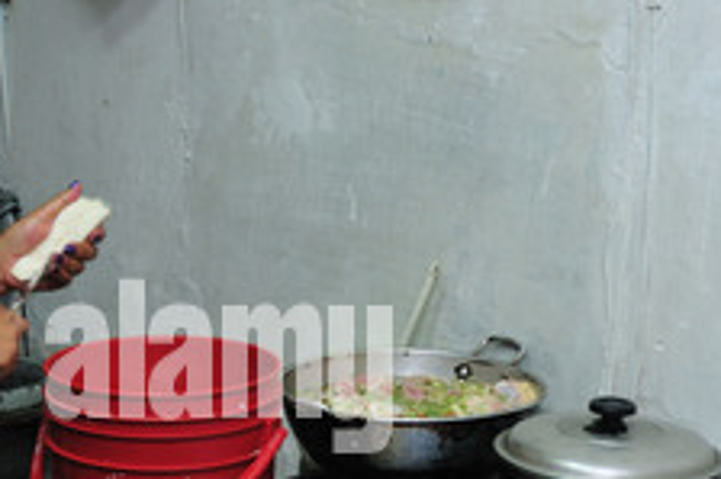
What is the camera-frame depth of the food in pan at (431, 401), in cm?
239.1
